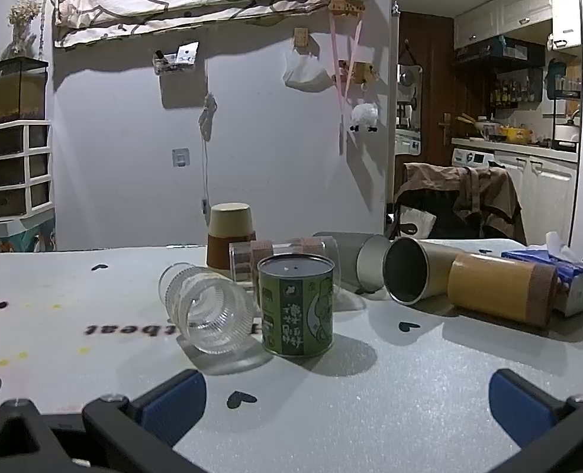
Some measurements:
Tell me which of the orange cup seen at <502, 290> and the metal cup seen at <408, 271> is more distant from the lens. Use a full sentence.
For the orange cup seen at <502, 290> versus the metal cup seen at <408, 271>, the deeper object is the metal cup.
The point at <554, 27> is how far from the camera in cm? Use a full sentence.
The camera is separated from the point at <554, 27> by 185.2 cm.
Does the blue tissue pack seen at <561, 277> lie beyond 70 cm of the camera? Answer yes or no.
no
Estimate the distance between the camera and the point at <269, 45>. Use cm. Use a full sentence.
The distance between the lens and the point at <269, 45> is 128.4 cm.
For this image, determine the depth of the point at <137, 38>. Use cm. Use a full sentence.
The estimated depth of the point at <137, 38> from the camera is 125.3 cm.
